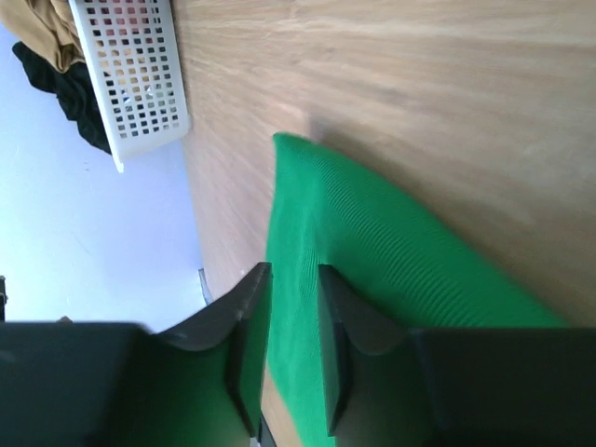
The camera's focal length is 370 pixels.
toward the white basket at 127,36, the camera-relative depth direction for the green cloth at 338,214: farther
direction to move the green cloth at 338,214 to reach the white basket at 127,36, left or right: left
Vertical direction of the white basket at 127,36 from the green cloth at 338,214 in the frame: up
